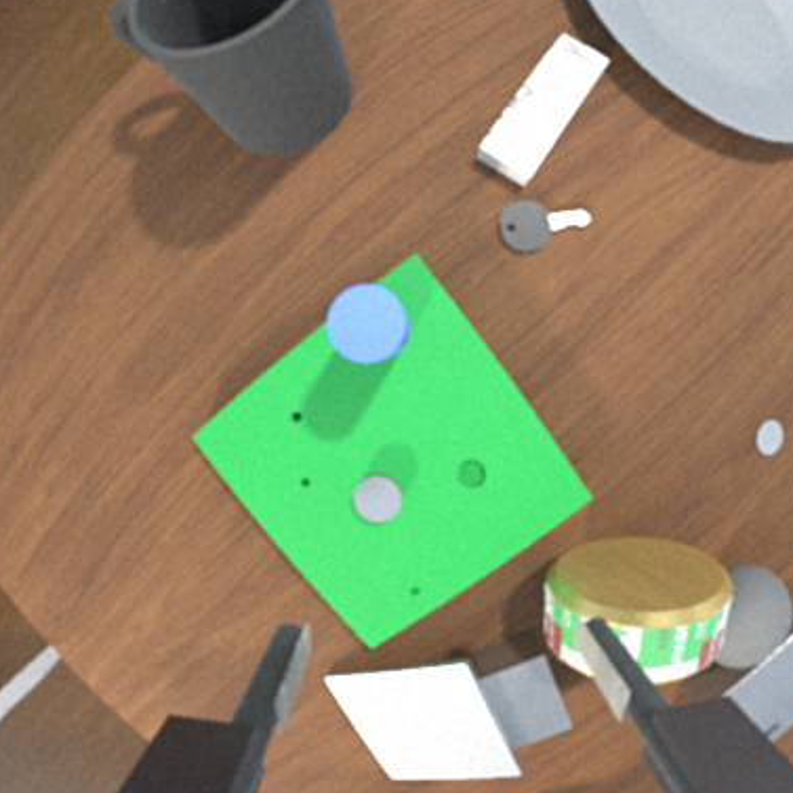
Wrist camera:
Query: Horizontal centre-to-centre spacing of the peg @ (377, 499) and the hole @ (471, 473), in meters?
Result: Roughly 0.042m
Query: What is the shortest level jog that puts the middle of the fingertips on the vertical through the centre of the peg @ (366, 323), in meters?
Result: Roughly 0.091m
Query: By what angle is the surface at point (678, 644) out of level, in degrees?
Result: Roughly 1 degree
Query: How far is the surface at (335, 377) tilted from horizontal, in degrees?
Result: Roughly 0 degrees
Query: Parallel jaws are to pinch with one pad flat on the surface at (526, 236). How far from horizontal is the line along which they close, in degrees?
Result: Roughly 90 degrees
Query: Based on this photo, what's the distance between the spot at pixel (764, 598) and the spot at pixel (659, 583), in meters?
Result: Roughly 0.074m
